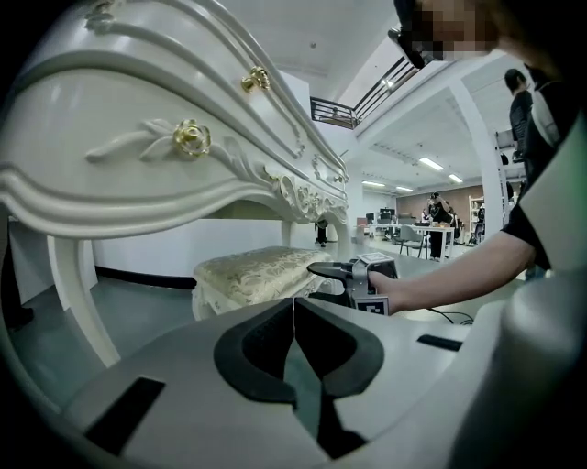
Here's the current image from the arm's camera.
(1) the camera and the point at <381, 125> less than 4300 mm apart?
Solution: yes
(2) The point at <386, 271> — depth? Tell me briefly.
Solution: 257 mm, roughly.
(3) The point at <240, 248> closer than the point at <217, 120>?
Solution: no
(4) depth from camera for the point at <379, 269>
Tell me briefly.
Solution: I'd estimate 258 mm.
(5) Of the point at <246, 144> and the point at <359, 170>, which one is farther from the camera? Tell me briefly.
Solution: The point at <359, 170> is deeper.
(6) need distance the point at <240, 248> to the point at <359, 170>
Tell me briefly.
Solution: approx 4811 mm
